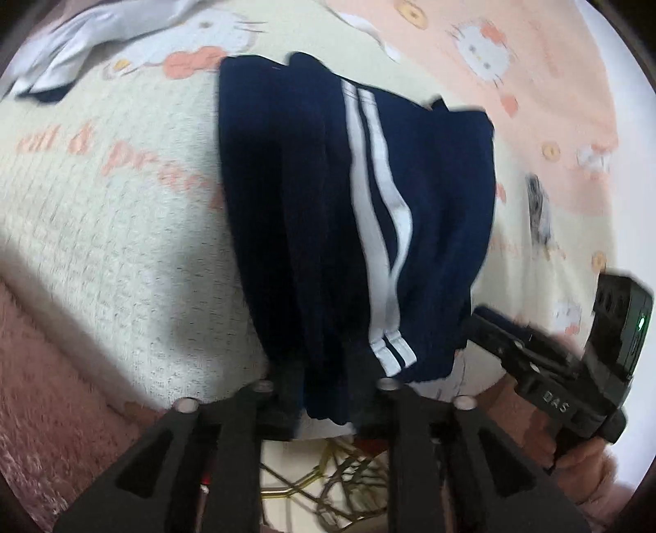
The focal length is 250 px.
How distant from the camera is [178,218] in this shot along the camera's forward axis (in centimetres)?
9.4

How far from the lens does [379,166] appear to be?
12.7cm

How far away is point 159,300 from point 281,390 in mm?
62

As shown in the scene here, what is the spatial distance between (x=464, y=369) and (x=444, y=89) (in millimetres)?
302

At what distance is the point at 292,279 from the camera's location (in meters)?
0.108

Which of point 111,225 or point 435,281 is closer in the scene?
point 111,225

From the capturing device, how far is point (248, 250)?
0.344 ft

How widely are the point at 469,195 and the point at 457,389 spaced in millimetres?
160

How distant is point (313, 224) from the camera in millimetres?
104

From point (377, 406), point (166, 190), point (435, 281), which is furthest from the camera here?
point (435, 281)

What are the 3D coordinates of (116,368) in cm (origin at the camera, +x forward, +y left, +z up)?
(7.5, 8.8, -4.1)

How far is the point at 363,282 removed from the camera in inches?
4.51

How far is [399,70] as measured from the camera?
0.174 m

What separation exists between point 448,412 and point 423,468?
0.027 metres

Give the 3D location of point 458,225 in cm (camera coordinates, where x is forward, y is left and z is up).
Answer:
(14.9, -9.0, 3.1)

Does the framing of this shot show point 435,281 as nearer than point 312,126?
No

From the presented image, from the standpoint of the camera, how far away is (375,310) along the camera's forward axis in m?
0.116

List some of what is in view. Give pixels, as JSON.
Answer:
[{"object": "cream Hello Kitty blanket", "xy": [107, 230]}, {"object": "small grey garment", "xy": [541, 213]}]
